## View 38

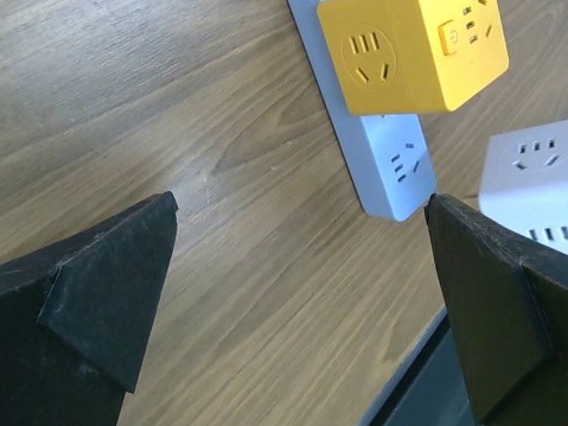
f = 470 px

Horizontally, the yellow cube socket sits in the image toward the right.
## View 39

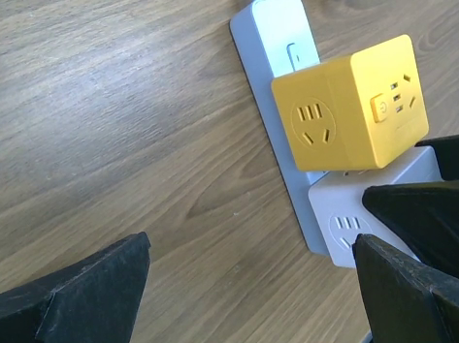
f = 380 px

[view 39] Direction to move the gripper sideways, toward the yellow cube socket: right.
